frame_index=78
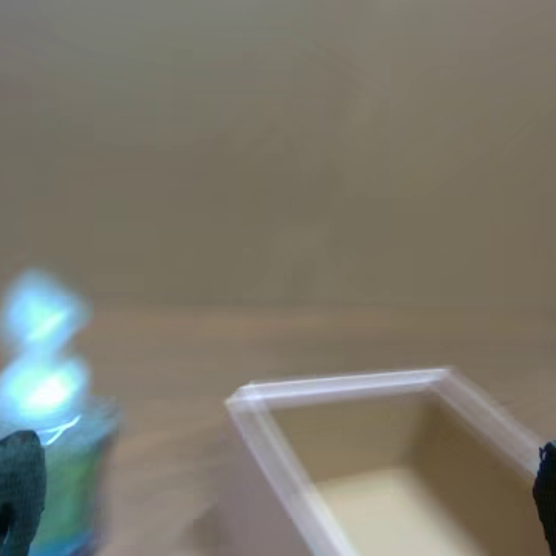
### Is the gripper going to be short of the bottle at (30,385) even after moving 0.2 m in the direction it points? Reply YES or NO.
NO

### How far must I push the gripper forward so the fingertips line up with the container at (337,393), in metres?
0.222 m

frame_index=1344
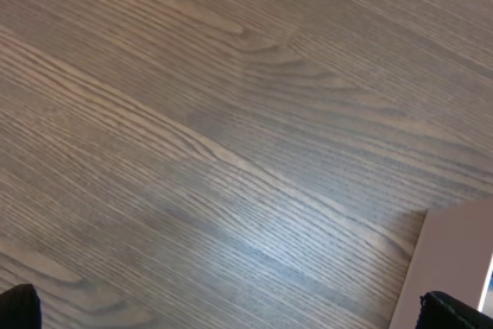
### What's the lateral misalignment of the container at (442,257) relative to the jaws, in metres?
Right: 0.170 m

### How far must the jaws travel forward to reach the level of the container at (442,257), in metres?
0.177 m

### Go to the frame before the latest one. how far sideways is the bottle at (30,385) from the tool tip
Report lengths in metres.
Left: 0.127 m

